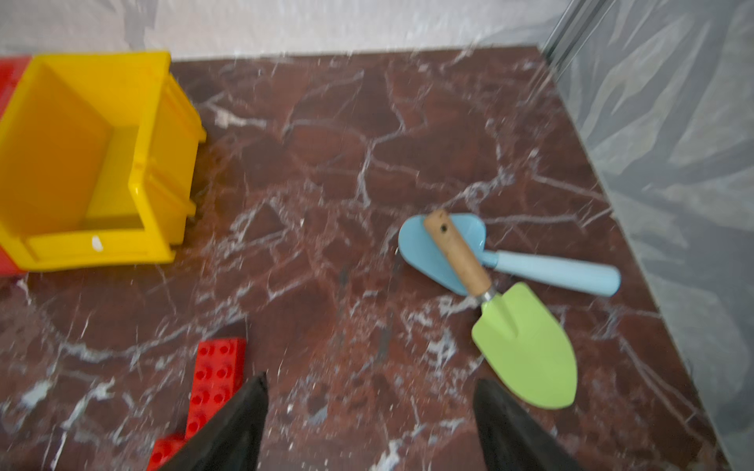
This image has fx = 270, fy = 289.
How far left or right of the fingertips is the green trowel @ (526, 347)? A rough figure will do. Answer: 15 cm right
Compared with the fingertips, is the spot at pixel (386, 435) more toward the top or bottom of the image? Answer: bottom
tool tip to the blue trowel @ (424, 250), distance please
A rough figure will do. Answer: about 17 cm
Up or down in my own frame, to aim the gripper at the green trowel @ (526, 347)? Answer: down
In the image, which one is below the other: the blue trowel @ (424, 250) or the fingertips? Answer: the fingertips
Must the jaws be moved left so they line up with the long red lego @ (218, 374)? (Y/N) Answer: Y
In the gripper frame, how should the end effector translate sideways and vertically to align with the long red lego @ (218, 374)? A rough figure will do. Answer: 11 cm left and 10 cm down
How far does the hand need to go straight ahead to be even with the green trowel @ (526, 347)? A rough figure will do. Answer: about 11 cm
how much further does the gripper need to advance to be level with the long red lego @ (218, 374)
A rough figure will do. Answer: about 8 cm
